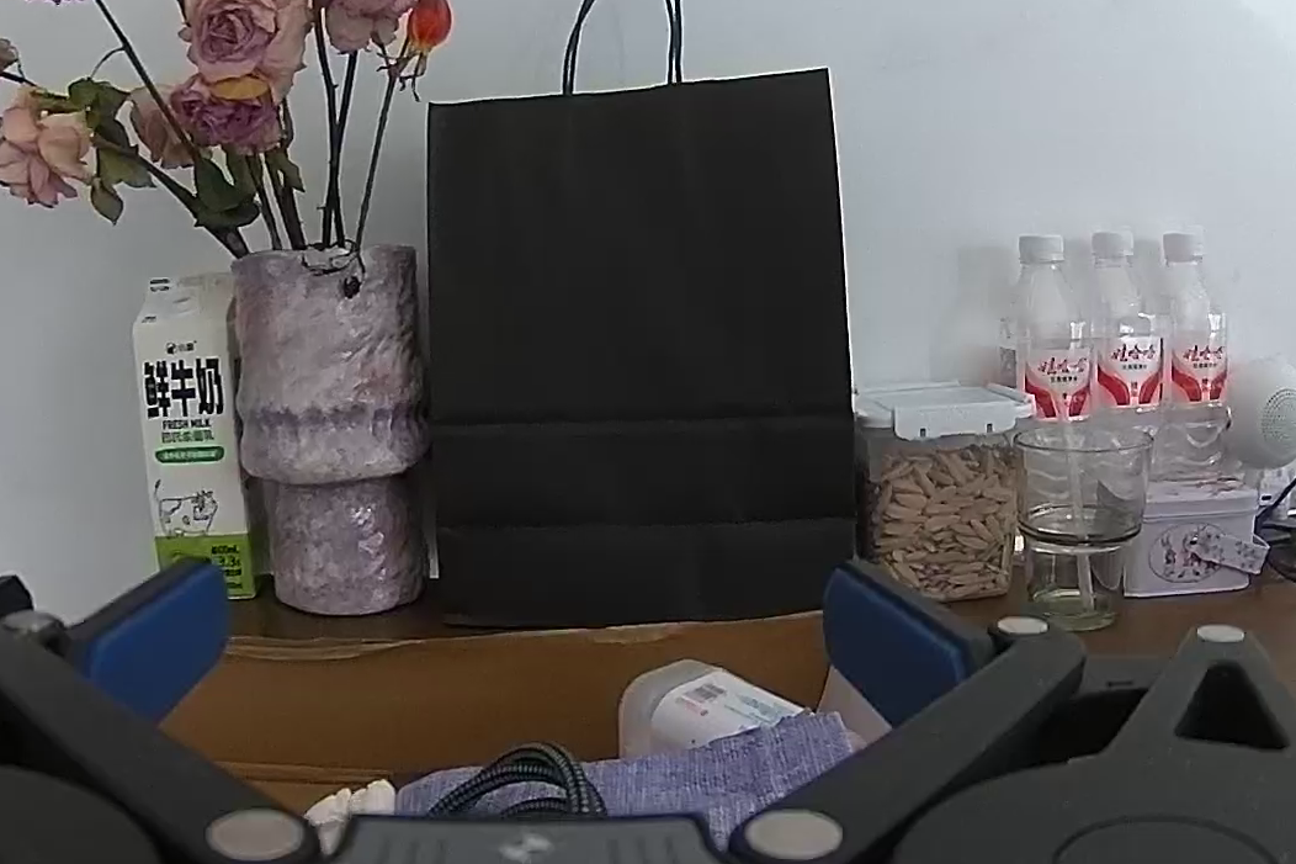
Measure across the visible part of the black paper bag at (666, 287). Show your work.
Actual span ≈ 24.5 cm
Edge pixels: (430, 299), (842, 279)
Span in the image = √((842 − 430)² + (299 − 279)²) = 412 px
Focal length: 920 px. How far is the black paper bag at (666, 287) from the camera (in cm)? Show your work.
Depth = focal length × actual span ÷ span in the image = 920 × 24.5 ÷ 412 = 54.7 cm
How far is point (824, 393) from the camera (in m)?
0.507
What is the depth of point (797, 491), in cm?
51.7
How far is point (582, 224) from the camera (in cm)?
54.7
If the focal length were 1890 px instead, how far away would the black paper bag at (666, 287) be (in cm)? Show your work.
Depth = focal length × actual span ÷ span in the image = 1890 × 24.5 ÷ 412 = 112.4 cm
